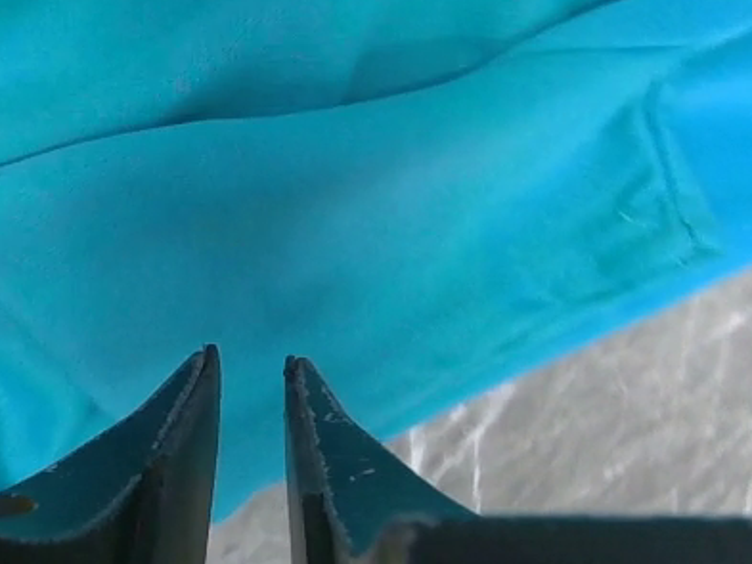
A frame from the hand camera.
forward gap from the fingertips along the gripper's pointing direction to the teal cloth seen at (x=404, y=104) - 63 millimeters.
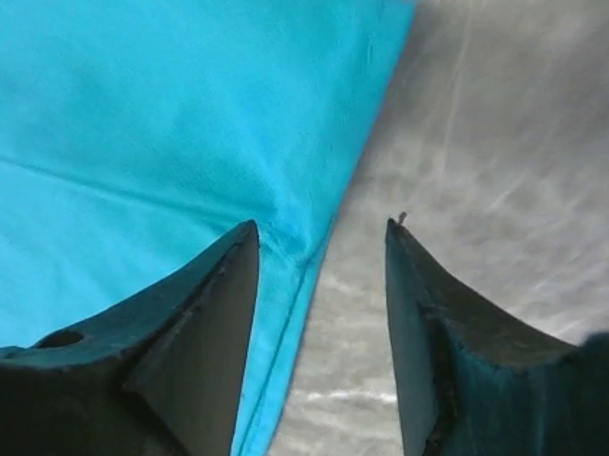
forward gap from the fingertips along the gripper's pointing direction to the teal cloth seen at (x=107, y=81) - 62 millimeters.
